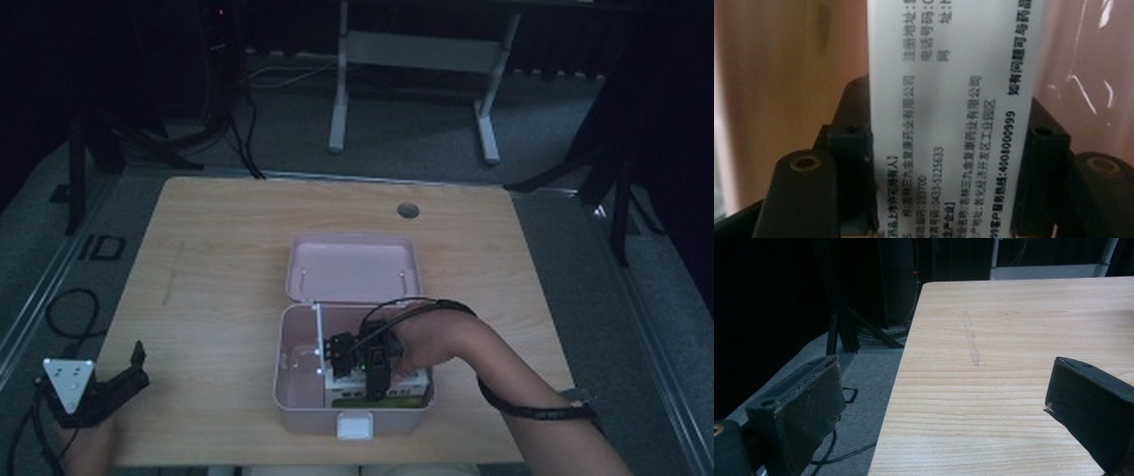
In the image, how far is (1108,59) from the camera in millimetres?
188

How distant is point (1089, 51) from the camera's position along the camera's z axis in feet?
0.61

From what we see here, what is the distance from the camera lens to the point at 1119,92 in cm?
19.6

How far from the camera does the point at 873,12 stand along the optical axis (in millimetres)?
62

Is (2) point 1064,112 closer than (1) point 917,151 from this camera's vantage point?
No

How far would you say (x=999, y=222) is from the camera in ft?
0.28

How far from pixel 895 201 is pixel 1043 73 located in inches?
5.39

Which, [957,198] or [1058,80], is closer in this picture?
[957,198]

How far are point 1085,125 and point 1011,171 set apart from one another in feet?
0.47

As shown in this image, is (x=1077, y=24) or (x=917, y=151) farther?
(x=1077, y=24)

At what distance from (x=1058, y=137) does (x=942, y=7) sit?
0.123ft

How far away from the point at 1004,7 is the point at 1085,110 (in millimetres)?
157

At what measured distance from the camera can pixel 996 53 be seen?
0.07 meters

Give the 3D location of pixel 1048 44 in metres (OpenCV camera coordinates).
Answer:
(0.062, -0.037, 0.186)

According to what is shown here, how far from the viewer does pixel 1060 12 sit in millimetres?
178

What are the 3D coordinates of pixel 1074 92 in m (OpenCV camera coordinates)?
(0.078, -0.014, 0.197)

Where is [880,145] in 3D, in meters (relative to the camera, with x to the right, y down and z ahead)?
(-0.009, 0.005, 0.075)

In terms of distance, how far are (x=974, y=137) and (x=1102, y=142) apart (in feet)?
0.53

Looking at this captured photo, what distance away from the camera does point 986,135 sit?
0.245 feet

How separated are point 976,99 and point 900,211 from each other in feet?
0.10

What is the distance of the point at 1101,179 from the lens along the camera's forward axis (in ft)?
0.23
